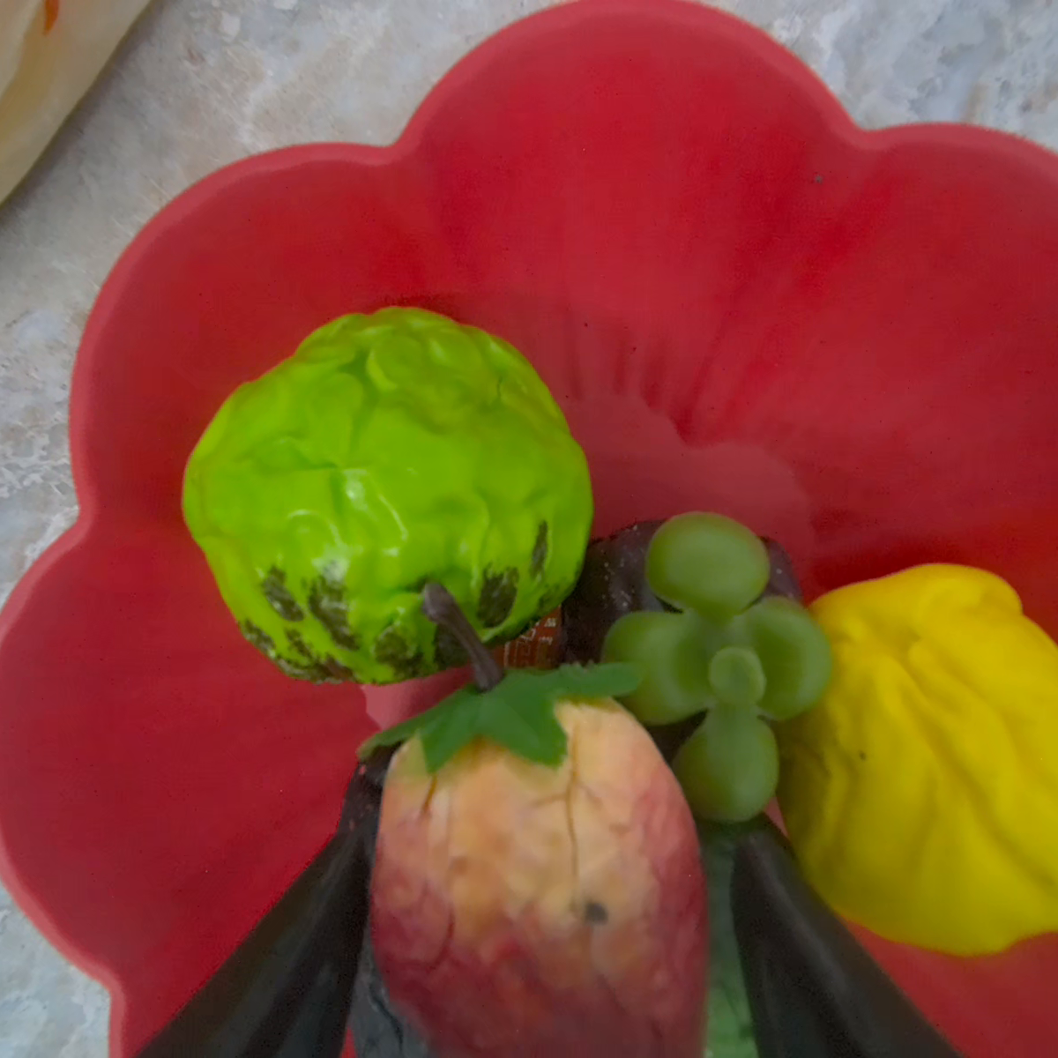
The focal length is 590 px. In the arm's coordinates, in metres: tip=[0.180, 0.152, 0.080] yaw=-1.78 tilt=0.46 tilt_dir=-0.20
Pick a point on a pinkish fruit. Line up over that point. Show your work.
Pinkish fruit: at (538, 890)
Where the gripper would land: (560, 867)
Error right in the picture ≈ -0.002 m
Error up in the picture ≈ 0.010 m (measured in the arm's xy plane; from this camera angle, the point appears below the landing spot)
Picture right, in the arm's axes = (cos(yaw), sin(yaw)) = (cos(-1.78), sin(-1.78)) = (-0.208, -0.978)
Picture up, in the arm's axes = (-sin(yaw), cos(yaw)) = (0.978, -0.208)
Move = error right × picture right + error up × picture up = -0.002 × (-0.208, -0.978) + 0.010 × (0.978, -0.208) = (0.010, 0.000) m
Target = tip + move = (0.180, 0.152) + (0.010, 0.000) = (0.190, 0.152) m
Length of the move = √(0.010² + 0.000²) = 0.010 m
Lined up before moving (within 0.02 m)? 0.010 < 0.02, so yes
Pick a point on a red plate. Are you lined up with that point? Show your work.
Red plate: at (855, 336)
Where the gripper would land: (560, 867)
Error right in the picture ≈ 0.068 m
Error up in the picture ≈ 0.093 m
Picture right, in the arm's axes = (cos(yaw), sin(yaw)) = (cos(-1.78), sin(-1.78)) = (-0.208, -0.978)
Picture up, in the arm's axes = (-sin(yaw), cos(yaw)) = (0.978, -0.208)
Move = error right × picture right + error up × picture up = 0.068 × (-0.208, -0.978) + 0.093 × (0.978, -0.208) = (0.077, -0.086) m
Target = tip + move = (0.180, 0.152) + (0.077, -0.086) = (0.257, 0.066) m
Length of the move = √(0.077² + (-0.086)²) = 0.115 m
Lined up (within 0.02 m)? 0.115 ≥ 0.02, so no
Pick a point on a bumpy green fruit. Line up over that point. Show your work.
Bumpy green fruit: at (391, 468)
Where the gripper would land: (560, 867)
Error right in the picture ≈ -0.025 m
Error up in the picture ≈ 0.059 m
Picture right, in the arm's axes = (cos(yaw), sin(yaw)) = (cos(-1.78), sin(-1.78)) = (-0.208, -0.978)
Picture up, in the arm's axes = (-sin(yaw), cos(yaw)) = (0.978, -0.208)
Move = error right × picture right + error up × picture up = -0.025 × (-0.208, -0.978) + 0.059 × (0.978, -0.208) = (0.063, 0.012) m
Target = tip + move = (0.180, 0.152) + (0.063, 0.012) = (0.243, 0.164) m
Length of the move = √(0.063² + 0.012²) = 0.064 m
Lined up before moving (within 0.02 m)? 0.064 ≥ 0.02, so no
